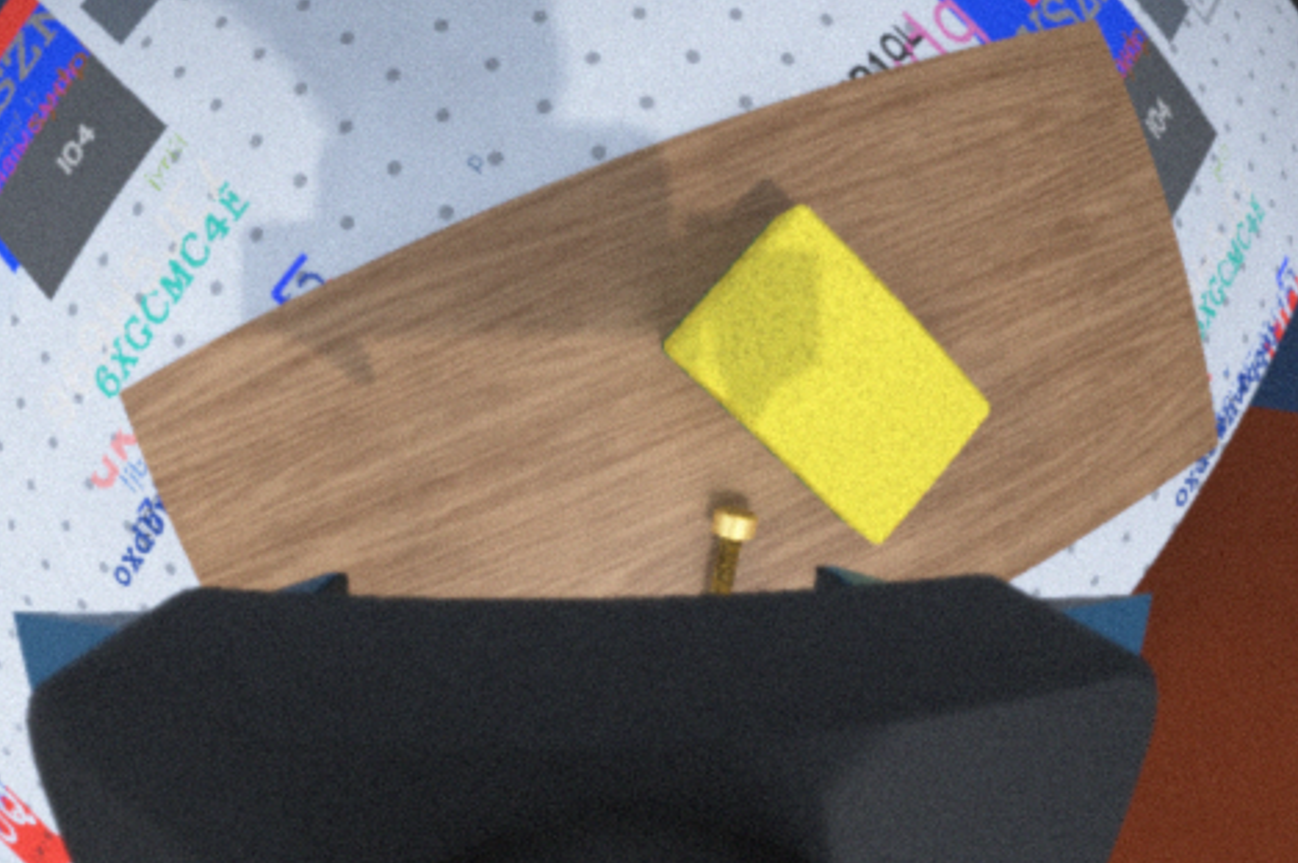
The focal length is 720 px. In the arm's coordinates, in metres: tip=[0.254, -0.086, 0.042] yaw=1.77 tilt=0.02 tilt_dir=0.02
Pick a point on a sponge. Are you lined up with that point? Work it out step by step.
Sponge: at (828, 372)
Going straight down, the gripper lands at: (578, 497)
Gap right in the picture ≈ 0.078 m
Gap up in the picture ≈ 0.046 m
Picture right, in the arm's axes = (cos(yaw), sin(yaw)) = (cos(1.77), sin(1.77)) = (-0.198, 0.980)
Picture up, in the arm's axes = (-sin(yaw), cos(yaw)) = (-0.980, -0.198)
Move = gap right · picture right + gap up · picture up = 0.078 · (-0.198, 0.980) + 0.046 · (-0.980, -0.198) = (-0.061, 0.067) m
Goal = tip + move = (0.254, -0.086) + (-0.061, 0.067) = (0.193, -0.019) m
Distance to move = √((-0.061)² + 0.067²) = 0.091 m
Lined up (within 0.02 m)? 0.091 ≥ 0.02, so no
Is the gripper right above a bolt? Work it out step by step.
Bolt: at (729, 546)
Going straight down, the gripper lands at: (578, 497)
Gap right in the picture ≈ 0.052 m
Gap up in the picture ≈ -0.016 m
Picture right, in the arm's axes = (cos(yaw), sin(yaw)) = (cos(1.77), sin(1.77)) = (-0.198, 0.980)
Picture up, in the arm's axes = (-sin(yaw), cos(yaw)) = (-0.980, -0.198)
Move = gap right · picture right + gap up · picture up = 0.052 · (-0.198, 0.980) + (-0.016) · (-0.980, -0.198) = (0.005, 0.054) m
Goal = tip + move = (0.254, -0.086) + (0.005, 0.054) = (0.259, -0.032) m
Distance to move = √(0.005² + 0.054²) = 0.054 m
Lined up (within 0.02 m)? 0.054 ≥ 0.02, so no
